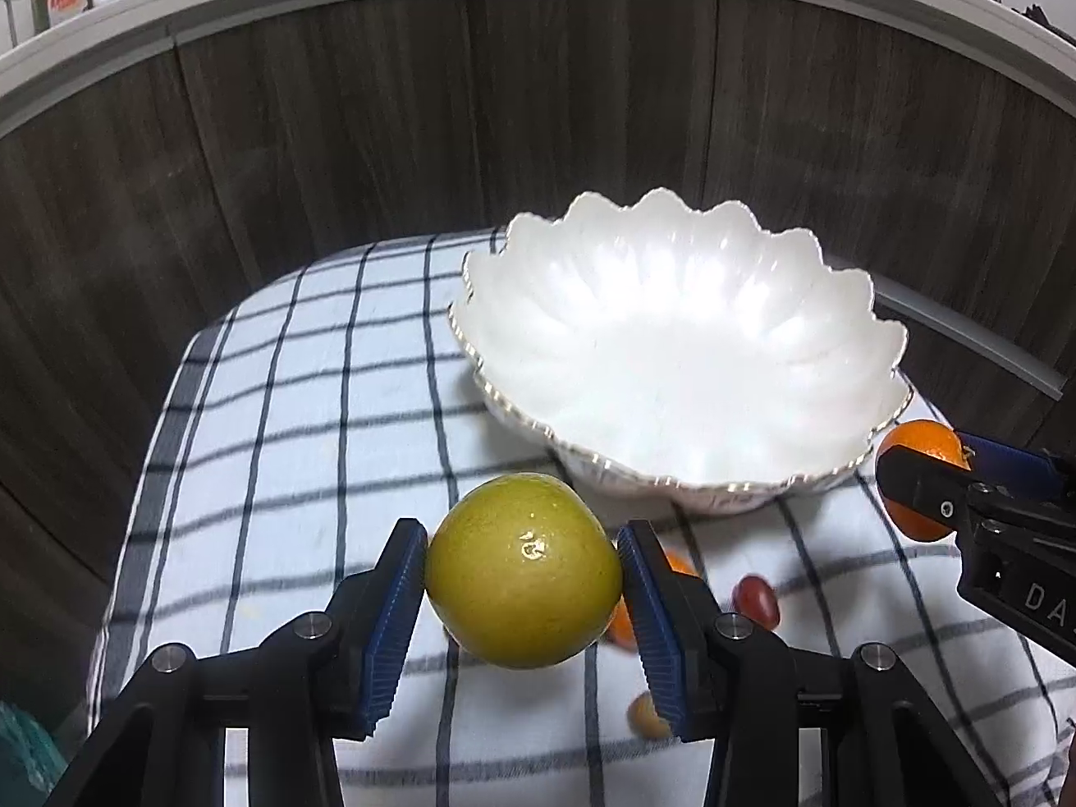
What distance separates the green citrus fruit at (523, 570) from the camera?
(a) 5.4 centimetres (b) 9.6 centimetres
b
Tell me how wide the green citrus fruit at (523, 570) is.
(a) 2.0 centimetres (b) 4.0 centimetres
b
